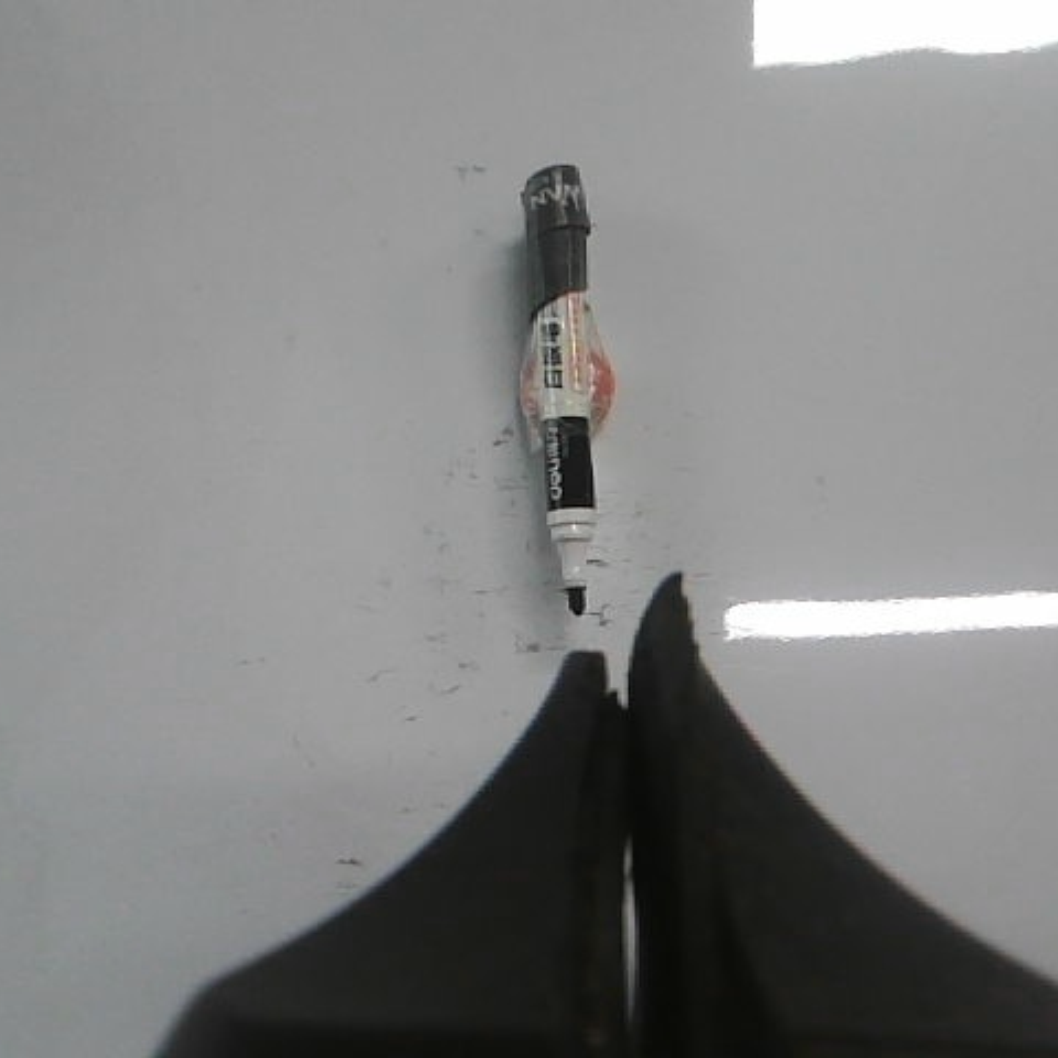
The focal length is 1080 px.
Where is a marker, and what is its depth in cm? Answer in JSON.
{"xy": [569, 384], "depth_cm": 32.3}
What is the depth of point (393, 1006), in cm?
5.5
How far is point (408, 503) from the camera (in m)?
0.342
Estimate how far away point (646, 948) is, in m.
0.093
